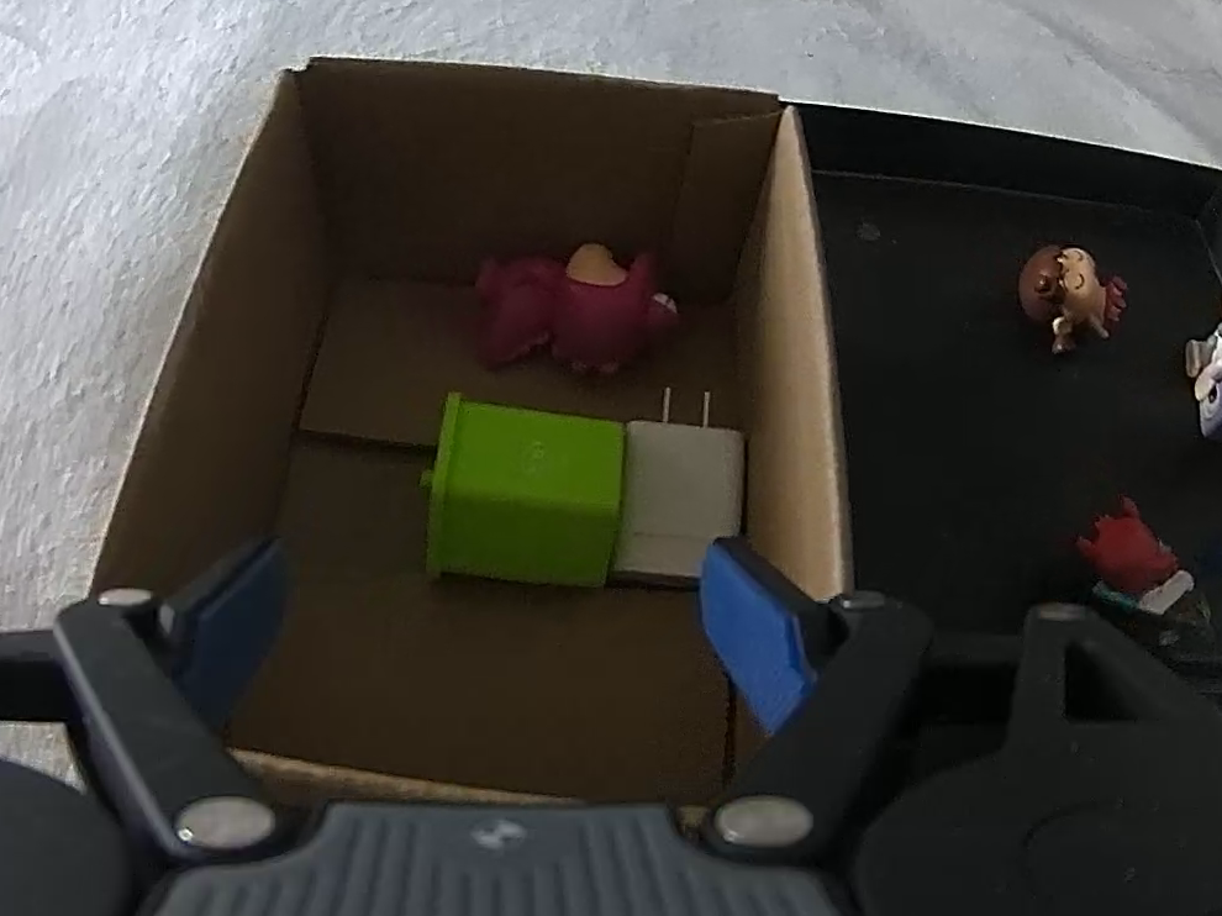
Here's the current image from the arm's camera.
The width across the green block works out to 2.1 in.
In this photo, of the green block and the red toy at x=593, y=311, the one closer to the camera is the green block.
The distance of the cardboard box at x=332, y=317 from the red toy at x=593, y=311 is about 3.8 in.
